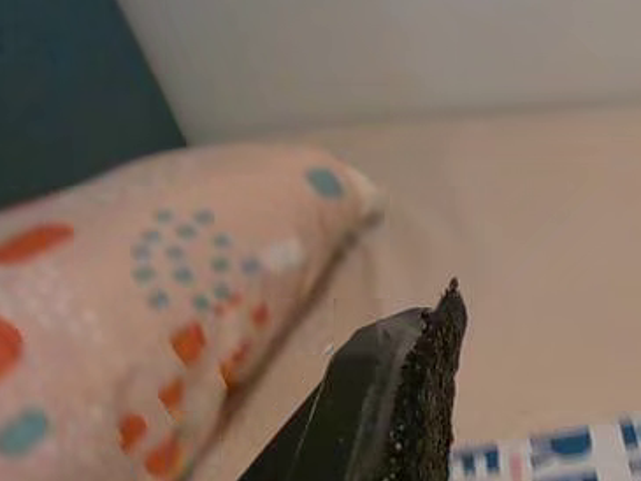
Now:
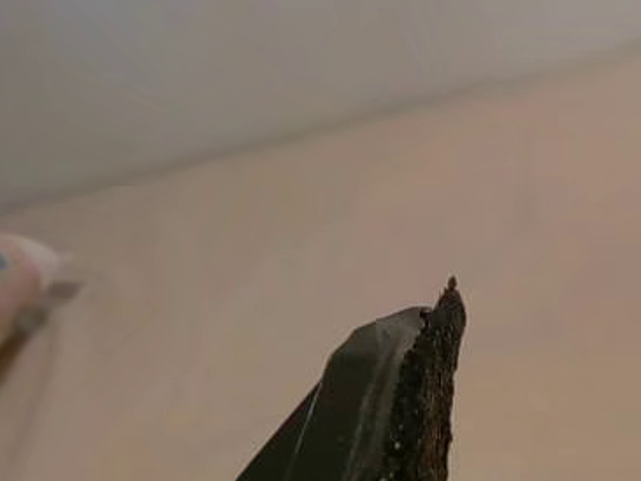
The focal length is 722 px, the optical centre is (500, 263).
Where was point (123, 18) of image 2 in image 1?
out of view
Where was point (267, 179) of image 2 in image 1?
[553, 145]
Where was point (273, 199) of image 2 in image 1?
[561, 167]
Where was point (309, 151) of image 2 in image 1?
[593, 124]
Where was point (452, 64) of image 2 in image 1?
out of view
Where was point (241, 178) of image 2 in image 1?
[525, 138]
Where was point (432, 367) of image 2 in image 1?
on the gripper
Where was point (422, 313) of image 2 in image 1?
on the gripper
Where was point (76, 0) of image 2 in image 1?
out of view
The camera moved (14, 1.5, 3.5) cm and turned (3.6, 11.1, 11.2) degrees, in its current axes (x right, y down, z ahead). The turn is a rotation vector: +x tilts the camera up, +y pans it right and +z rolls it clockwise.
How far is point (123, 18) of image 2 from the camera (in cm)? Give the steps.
Same point in image 1: out of view, so can't triangulate
Depth by eye ≈ 84.8 cm
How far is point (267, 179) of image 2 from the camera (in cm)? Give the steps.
Same point in image 1: (553, 145)
Lens distortion: small
Without the rotation = (553, 145) rotated by (-3.6, -11.1, -11.2) degrees = (394, 196)
Shift in x = 394 - 267 = 127 px
Pixels from centre = 394 - 500 = -106 px
Depth = (focal length * move right - pixels from centre * move ahead) / shift = (722 * 14 - (-106) * 3.5) / 127 = (10108 - (-371)) / 127 = 10479 / 127 = 82.5 cm
